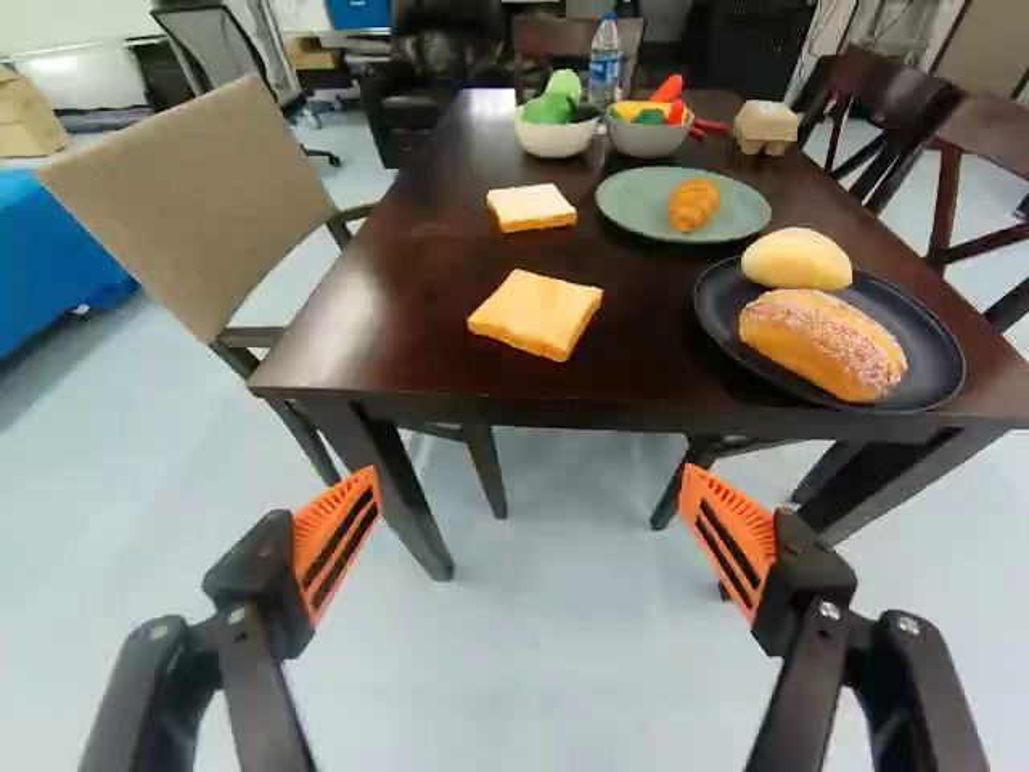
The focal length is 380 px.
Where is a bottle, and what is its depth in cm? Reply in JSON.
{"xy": [605, 66], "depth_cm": 75.2}
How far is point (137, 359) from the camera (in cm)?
144.4
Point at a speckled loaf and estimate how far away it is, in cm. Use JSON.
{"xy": [825, 341], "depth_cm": 32.5}
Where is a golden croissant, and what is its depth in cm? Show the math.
Pixel: (693, 203)
Endpoints: (669, 205), (717, 205)
Size in the image = 717 − 669 = 48 px
Physical size ≈ 6.6 cm
Depth = focal length × physical size ÷ size in the image = 380 × 6.6 ÷ 48 = 52.2 cm
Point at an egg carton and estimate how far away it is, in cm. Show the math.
Pixel: (767, 124)
Endpoints: (766, 102), (766, 153)
Size in the image = 153 − 102 = 51 px
Physical size ≈ 9.5 cm
Depth = focal length × physical size ÷ size in the image = 380 × 9.5 ÷ 51 = 70.8 cm
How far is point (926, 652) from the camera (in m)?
0.092
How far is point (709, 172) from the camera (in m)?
0.701
